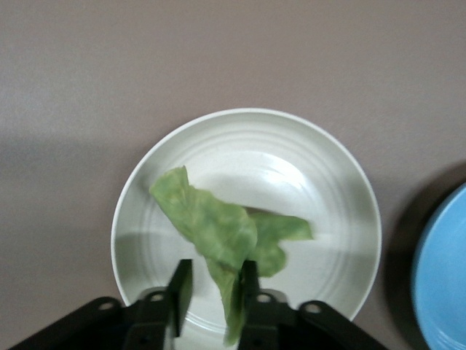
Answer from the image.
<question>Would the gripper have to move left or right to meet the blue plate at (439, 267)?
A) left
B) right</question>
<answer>B) right</answer>
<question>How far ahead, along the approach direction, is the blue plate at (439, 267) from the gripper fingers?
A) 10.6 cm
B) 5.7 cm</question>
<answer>B) 5.7 cm</answer>
